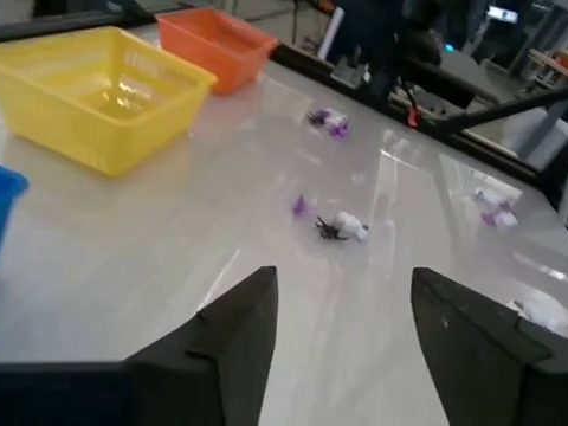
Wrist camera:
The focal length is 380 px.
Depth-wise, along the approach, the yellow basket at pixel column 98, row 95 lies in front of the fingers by 28.9 cm.
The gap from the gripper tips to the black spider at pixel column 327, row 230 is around 23.5 cm.
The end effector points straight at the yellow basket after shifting 21.7 cm left and 4.0 cm up.
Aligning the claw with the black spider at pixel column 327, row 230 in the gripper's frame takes 0.3 cm right and 7.3 cm down.
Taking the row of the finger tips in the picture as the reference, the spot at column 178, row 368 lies below it.
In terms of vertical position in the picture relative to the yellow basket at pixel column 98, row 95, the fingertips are further down.
